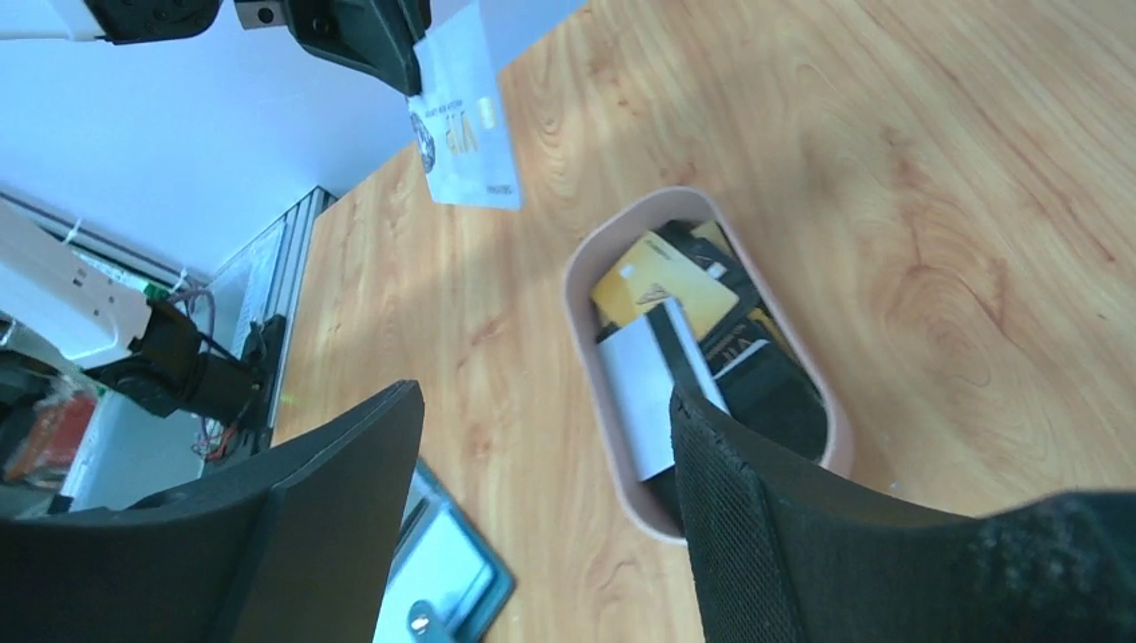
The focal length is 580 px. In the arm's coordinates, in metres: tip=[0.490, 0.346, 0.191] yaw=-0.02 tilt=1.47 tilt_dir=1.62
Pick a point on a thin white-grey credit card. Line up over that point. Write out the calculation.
Thin white-grey credit card: at (460, 123)
Going straight down, the gripper lands at: (746, 525)
Error right in the image ~ -0.014 m
Error up in the image ~ 0.086 m
Image right, in the arm's axes = (cos(yaw), sin(yaw)) = (cos(-0.02), sin(-0.02)) = (1.000, -0.020)
Image up, in the arm's axes = (-sin(yaw), cos(yaw)) = (0.020, 1.000)
Move = error right * image right + error up * image up = -0.014 * (1.000, -0.020) + 0.086 * (0.020, 1.000) = (-0.012, 0.086) m
New position = tip + move = (0.490, 0.346) + (-0.012, 0.086) = (0.478, 0.432) m
Length of the move = sqrt((-0.012)**2 + 0.086**2) = 0.087 m
Already lined up (within 0.02 m)? 0.087 >= 0.02, so no
